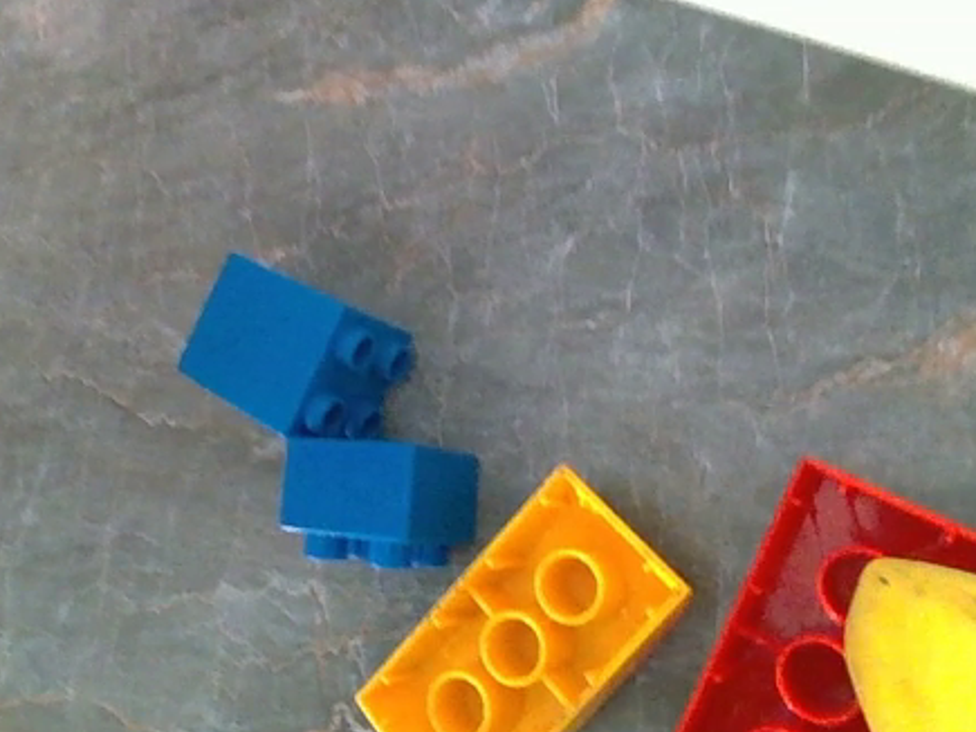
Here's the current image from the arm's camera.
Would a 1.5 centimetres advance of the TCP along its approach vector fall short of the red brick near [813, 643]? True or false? True
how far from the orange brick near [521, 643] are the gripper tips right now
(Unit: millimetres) Distance from the claw tips to the orange brick near [521, 643] is estimated at 85 millimetres.
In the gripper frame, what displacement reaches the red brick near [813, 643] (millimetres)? Measured from the fingertips in the gripper's frame, the red brick near [813, 643] lies 66 millimetres right, 43 millimetres down and 32 millimetres forward.
